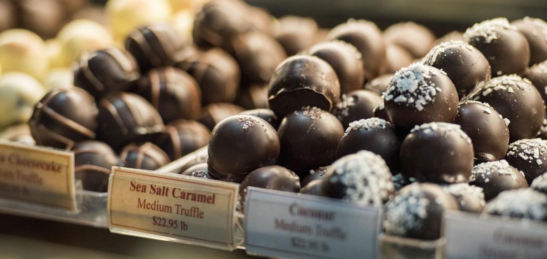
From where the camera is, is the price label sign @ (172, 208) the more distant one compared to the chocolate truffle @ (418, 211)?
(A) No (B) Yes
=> B
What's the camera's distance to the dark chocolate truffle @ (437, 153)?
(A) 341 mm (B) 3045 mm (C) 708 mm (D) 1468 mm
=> A
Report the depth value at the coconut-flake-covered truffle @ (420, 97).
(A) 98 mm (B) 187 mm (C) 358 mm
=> C
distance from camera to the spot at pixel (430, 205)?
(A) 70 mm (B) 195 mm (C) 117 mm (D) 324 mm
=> D
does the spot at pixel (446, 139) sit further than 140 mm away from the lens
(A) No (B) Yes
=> B
